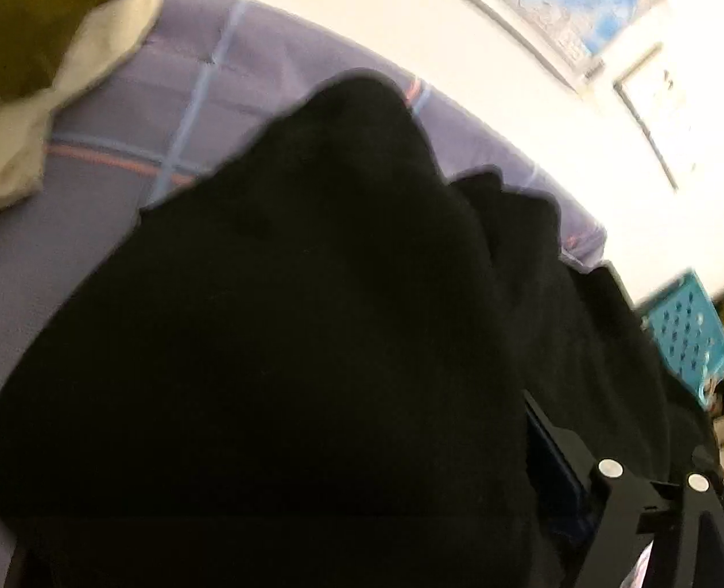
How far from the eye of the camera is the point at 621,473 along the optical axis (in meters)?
0.060

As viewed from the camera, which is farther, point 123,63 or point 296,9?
point 296,9

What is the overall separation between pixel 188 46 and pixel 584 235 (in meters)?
0.565

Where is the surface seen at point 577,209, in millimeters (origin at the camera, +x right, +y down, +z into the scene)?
(316, -126, 442)

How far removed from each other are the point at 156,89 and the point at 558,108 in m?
0.406

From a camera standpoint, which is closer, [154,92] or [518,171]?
[154,92]

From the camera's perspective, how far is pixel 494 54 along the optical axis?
0.281 meters

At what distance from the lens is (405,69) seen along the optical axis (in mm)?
292

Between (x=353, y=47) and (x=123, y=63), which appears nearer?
(x=123, y=63)

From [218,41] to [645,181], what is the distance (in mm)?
604

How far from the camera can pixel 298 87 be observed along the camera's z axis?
0.273 metres

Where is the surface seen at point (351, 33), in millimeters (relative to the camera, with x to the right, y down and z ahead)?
(-12, -240, 263)

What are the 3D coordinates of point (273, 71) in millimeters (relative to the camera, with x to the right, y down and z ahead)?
(-79, -194, 259)

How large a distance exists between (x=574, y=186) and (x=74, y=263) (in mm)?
552

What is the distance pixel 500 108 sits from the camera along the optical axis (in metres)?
0.337

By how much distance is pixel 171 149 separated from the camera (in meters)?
0.161

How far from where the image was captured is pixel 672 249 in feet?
1.741

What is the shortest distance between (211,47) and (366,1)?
142 millimetres

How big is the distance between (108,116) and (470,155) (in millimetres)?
344

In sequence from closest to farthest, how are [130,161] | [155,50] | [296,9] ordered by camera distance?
[130,161], [155,50], [296,9]

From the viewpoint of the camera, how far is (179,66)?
0.612ft

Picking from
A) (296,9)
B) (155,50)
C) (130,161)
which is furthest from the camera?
(296,9)

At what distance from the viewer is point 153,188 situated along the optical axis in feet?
0.477
